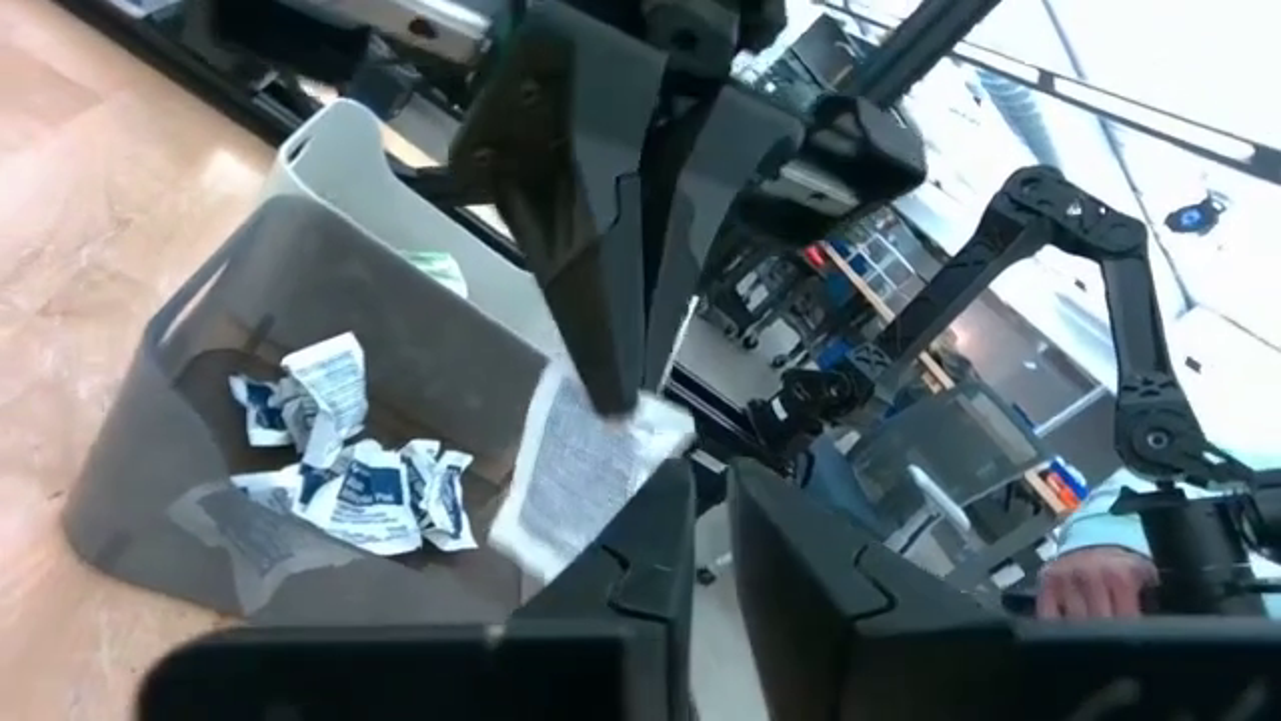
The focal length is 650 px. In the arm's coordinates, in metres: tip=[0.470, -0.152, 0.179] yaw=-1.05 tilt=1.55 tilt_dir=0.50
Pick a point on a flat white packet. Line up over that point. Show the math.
Flat white packet: at (581, 471)
Where the gripper would land: below the picture
Error right in the picture ≈ -0.007 m
Error up in the picture ≈ 0.030 m
Picture right, in the arm's axes = (cos(yaw), sin(yaw)) = (cos(-1.05), sin(-1.05)) = (0.498, -0.867)
Picture up, in the arm's axes = (-sin(yaw), cos(yaw)) = (0.867, 0.498)
Move = error right × picture right + error up × picture up = -0.007 × (0.498, -0.867) + 0.030 × (0.867, 0.498) = (0.023, 0.021) m
New position = tip + move = (0.470, -0.152) + (0.023, 0.021) = (0.493, -0.131) m
Length of the move = √(0.023² + 0.021²) = 0.031 m
Lined up to begin with (within 0.02 m)? 0.031 ≥ 0.02, so no
